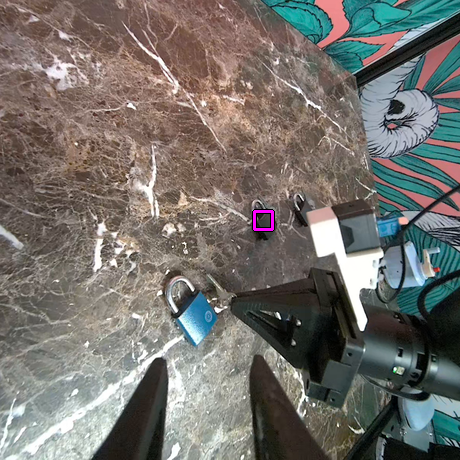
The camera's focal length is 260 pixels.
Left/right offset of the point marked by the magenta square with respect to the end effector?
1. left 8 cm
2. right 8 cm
2.
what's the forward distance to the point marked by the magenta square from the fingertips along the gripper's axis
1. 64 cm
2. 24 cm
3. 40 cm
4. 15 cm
2.
